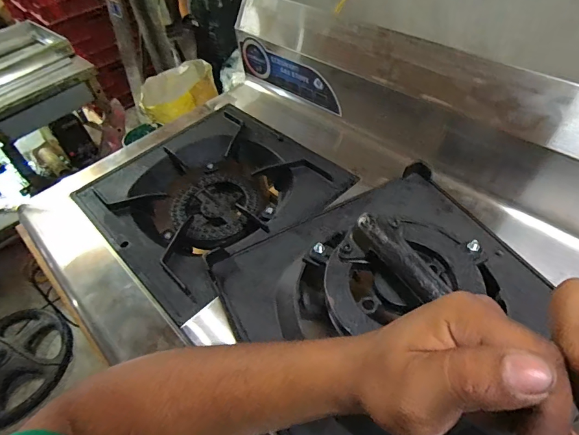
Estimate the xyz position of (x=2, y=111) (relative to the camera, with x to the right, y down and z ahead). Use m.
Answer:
(-1.082, -0.400, 1.439)

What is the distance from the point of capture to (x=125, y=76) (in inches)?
90.70

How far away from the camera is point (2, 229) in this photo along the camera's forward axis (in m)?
1.619

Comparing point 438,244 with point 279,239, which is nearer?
point 438,244

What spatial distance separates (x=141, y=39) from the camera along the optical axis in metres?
2.345

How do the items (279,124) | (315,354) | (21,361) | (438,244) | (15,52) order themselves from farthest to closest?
(15,52)
(21,361)
(279,124)
(438,244)
(315,354)

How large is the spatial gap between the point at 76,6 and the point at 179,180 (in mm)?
2321

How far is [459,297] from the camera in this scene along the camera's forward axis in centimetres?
18.7

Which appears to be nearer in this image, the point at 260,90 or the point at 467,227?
the point at 467,227

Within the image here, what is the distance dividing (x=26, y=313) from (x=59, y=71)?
1.013 meters

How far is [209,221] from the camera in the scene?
1.840 feet

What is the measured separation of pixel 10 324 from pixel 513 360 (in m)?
1.898

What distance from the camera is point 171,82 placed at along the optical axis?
1.491 m

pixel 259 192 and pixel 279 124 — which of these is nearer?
pixel 259 192

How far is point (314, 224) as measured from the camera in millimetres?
459

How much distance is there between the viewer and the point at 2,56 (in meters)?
1.556

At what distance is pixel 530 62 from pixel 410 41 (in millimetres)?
719

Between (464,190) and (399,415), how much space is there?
38.2 centimetres

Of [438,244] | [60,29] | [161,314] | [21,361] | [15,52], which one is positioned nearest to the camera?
[438,244]

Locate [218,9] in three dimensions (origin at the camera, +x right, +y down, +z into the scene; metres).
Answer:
(-0.302, -0.883, 1.612)

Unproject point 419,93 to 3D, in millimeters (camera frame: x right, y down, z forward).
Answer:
(159, -151, 460)

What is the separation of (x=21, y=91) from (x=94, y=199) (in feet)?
4.347

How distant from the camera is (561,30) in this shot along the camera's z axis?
899 millimetres
